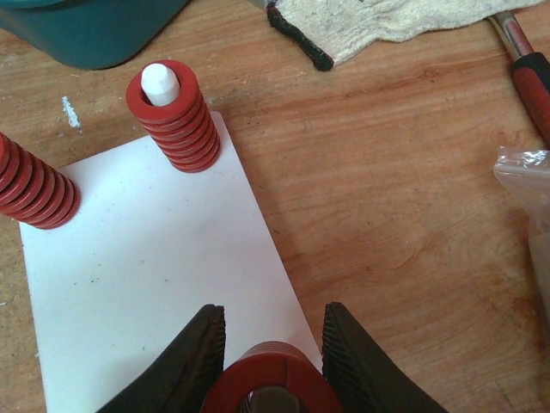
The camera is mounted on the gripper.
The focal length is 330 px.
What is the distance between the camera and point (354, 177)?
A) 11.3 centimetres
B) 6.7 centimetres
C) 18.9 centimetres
C)
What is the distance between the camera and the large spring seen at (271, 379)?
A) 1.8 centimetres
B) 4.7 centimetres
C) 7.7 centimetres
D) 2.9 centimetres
C)
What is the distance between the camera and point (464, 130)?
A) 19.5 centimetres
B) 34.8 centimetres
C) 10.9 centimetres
A)
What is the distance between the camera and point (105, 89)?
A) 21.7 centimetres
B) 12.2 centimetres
A)
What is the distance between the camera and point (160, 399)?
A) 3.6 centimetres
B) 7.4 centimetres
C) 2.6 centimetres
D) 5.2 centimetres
D)
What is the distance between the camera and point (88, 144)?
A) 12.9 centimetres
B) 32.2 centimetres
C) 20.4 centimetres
C)
